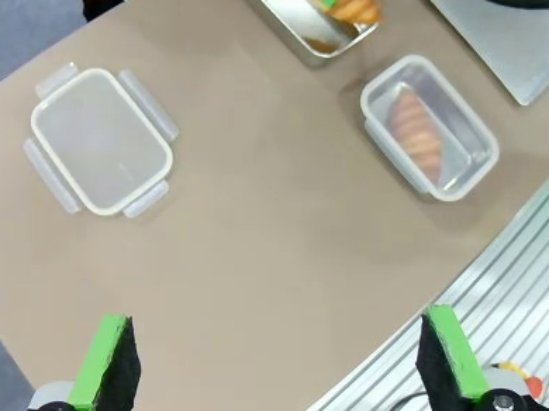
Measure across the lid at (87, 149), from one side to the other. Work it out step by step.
True span: about 13.1 cm
Edge pixels: (59, 172), (141, 109)
Span in pixels = sqrt((141 - 59)^2 + (172 - 109)^2) = 103 px
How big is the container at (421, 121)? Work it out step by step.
True span: about 19.5 cm
Edge pixels: (378, 75), (475, 185)
Span in pixels = sqrt((475 - 378)^2 + (185 - 75)^2) = 147 px
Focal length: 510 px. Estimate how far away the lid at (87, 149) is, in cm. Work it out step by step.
Distance = focal length * true span / span in pixels = 510 * 13.1 / 103 = 64.9 cm
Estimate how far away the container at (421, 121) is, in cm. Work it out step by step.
Distance = focal length * true span / span in pixels = 510 * 19.5 / 147 = 67.7 cm
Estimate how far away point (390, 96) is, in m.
0.69
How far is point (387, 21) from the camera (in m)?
0.75
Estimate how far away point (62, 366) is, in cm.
53.0
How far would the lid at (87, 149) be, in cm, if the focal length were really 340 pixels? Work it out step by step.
Distance = focal length * true span / span in pixels = 340 * 13.1 / 103 = 43.2 cm
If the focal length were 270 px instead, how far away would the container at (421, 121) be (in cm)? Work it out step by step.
Distance = focal length * true span / span in pixels = 270 * 19.5 / 147 = 35.8 cm
